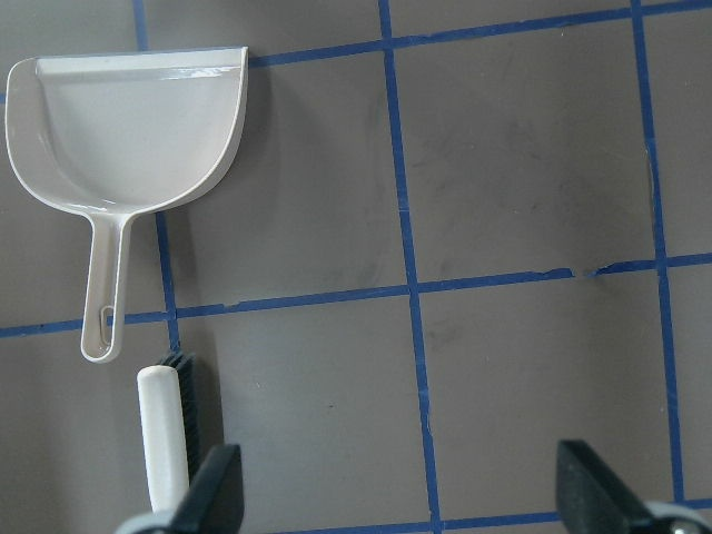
Query: I'm curious how long the brush handle @ column 159, row 389 is. Use inches.
Result: 5.2
Query: What's the depth of the dustpan in this frame in inches?
Result: 20.3
